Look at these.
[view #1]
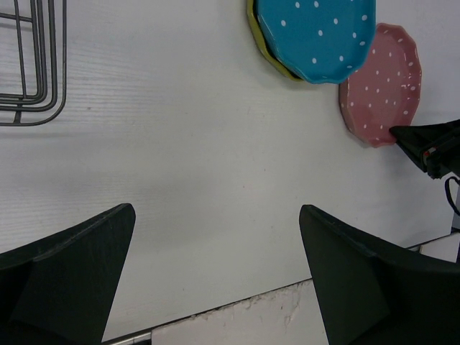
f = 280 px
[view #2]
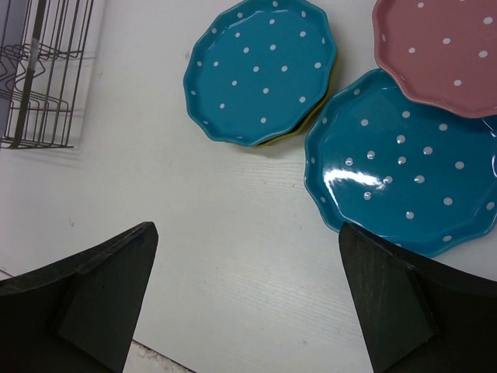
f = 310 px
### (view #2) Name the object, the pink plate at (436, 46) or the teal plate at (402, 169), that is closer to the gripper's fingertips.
the teal plate

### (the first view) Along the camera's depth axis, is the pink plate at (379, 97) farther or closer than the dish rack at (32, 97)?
farther

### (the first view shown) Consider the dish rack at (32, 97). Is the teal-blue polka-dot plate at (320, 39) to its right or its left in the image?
right

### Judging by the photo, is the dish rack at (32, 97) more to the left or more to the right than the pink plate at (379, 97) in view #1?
left

